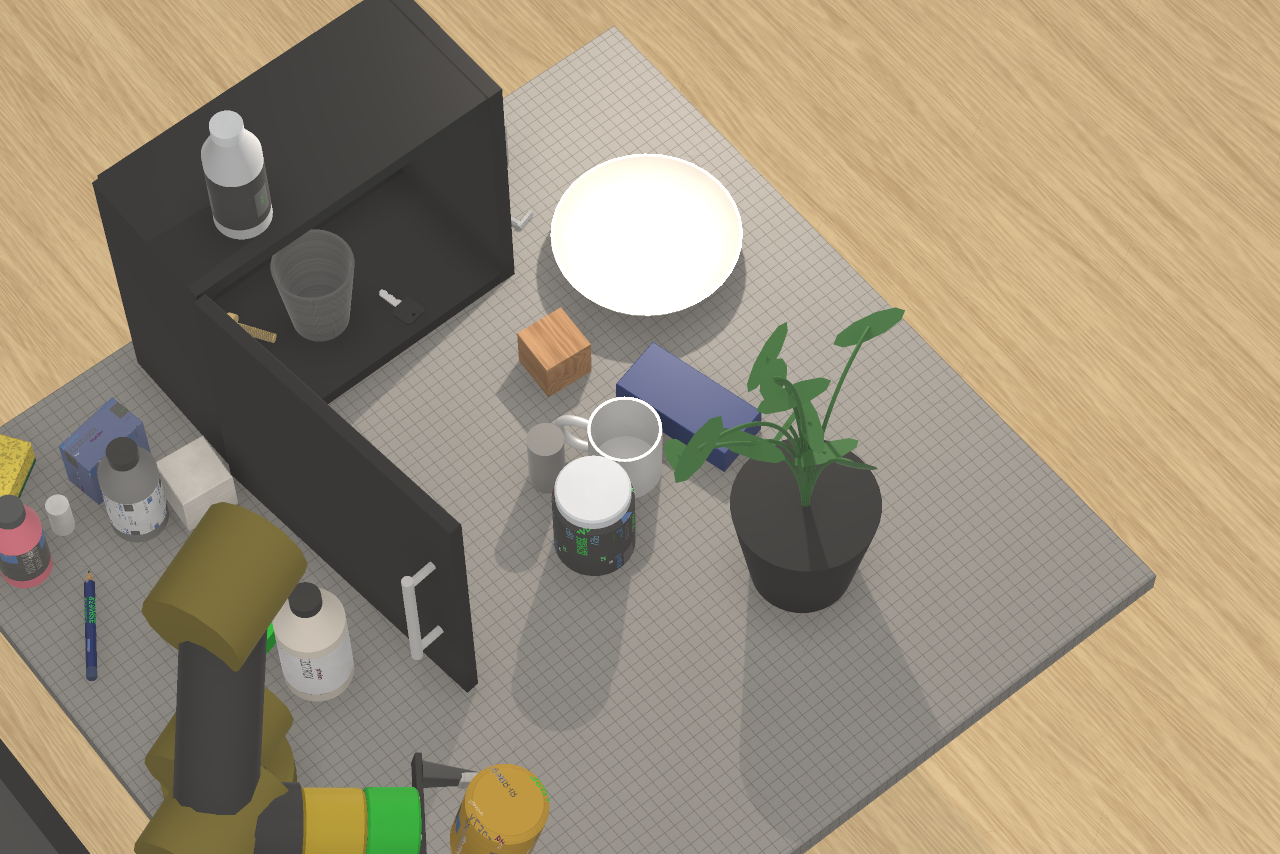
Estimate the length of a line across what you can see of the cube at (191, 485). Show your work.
Real size ≈ 6.1 cm
Edge pixels: (167, 499), (224, 467)
Size in pixels = √((224 - 167)² + (499 - 467)²) = 65 px
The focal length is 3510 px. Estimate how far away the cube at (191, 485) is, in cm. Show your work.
Distance = focal length × real size / size in pixels = 3510 × 6.1 / 65 = 329.4 cm
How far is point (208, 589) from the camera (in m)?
2.786
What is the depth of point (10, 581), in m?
3.335
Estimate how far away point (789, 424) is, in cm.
315.0
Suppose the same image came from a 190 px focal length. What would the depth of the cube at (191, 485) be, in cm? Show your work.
Distance = focal length × real size / size in pixels = 190 × 6.1 / 65 = 17.8 cm
